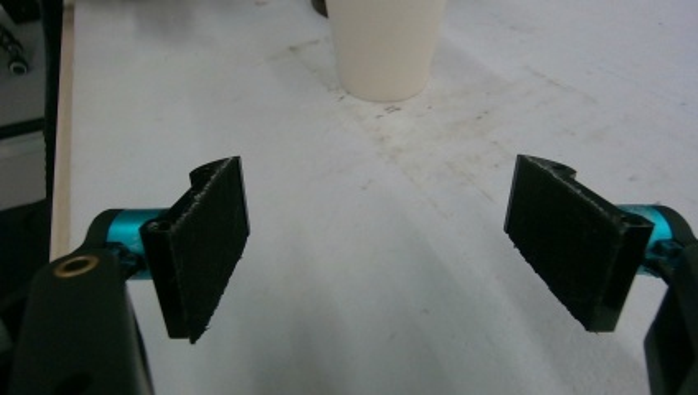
Operator: Along the viewing direction, how far away is point (637, 181)? Reply in plain English.
Robot: Roughly 0.158 meters from the viewpoint.
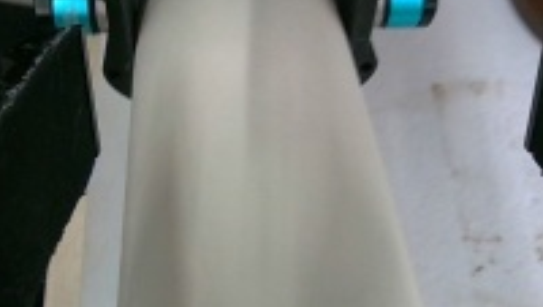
Operator: Along the viewing direction, how far away is point (261, 188)? Reply in plain English.
Robot: Roughly 0.111 meters from the viewpoint.
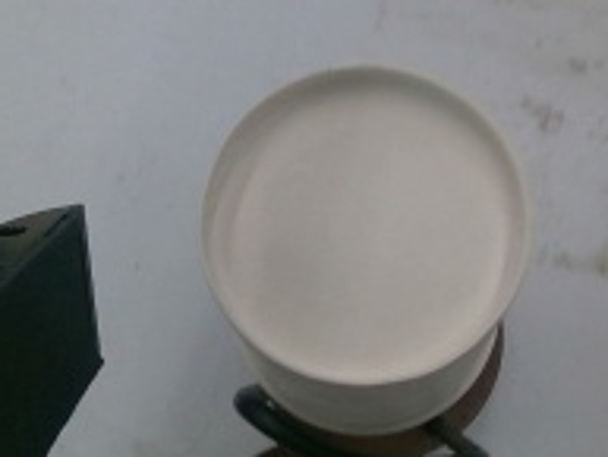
Operator: Along the viewing direction, how far away is point (1, 181)? Reply in plain English.
Robot: Roughly 0.336 meters from the viewpoint.
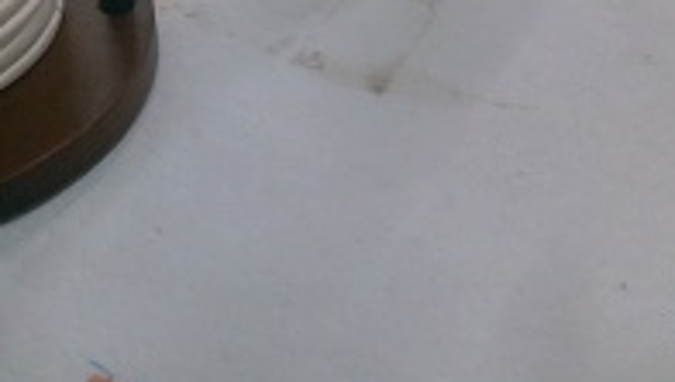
Operator: Along the viewing direction, how far away is point (315, 249)? Reply in plain English.
Robot: Roughly 0.143 meters from the viewpoint.
